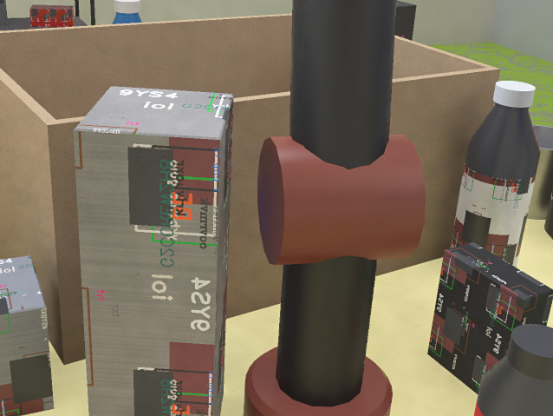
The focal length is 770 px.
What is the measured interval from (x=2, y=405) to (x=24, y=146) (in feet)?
0.539

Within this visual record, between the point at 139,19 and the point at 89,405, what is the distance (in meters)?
0.588

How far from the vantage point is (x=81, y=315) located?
0.512 m

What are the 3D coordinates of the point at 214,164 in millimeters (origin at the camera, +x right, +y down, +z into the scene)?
(-29, -20, 355)

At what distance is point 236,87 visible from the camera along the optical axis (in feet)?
2.649

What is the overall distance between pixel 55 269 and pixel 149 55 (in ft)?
1.023

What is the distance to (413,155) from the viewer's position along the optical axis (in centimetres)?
39.7

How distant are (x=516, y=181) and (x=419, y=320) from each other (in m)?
0.134

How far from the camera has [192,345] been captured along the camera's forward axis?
0.396 metres

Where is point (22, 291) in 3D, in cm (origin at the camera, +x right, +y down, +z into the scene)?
(-15.2, 5.0, 46.1)

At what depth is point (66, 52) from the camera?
0.696 meters

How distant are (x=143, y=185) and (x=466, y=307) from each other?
25.2 cm

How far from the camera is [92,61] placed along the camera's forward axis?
2.338ft

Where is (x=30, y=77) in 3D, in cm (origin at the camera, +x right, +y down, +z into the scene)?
(-22.0, -11.7, 68.8)

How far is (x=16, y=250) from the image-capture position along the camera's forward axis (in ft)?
1.913

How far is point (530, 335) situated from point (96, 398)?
22.9 cm

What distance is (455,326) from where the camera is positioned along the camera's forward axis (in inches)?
20.56

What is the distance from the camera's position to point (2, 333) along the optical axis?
17.43 inches
